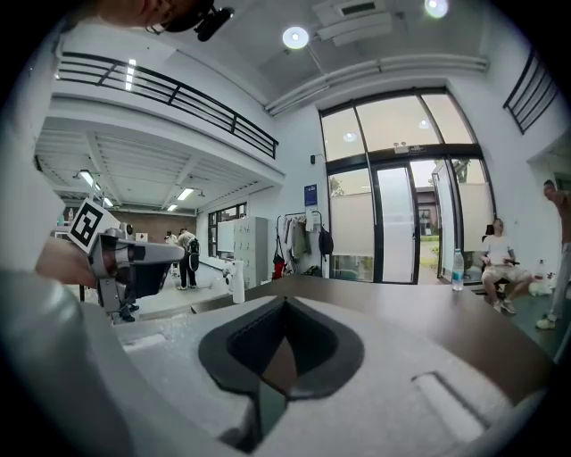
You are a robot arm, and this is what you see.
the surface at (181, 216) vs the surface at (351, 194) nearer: the surface at (351, 194)
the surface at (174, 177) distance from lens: 8.7 feet
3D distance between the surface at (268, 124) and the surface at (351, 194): 9.6 feet
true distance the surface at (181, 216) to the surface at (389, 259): 24.1 feet
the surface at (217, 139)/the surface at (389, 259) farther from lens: the surface at (389, 259)
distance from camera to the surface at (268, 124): 10.5 feet
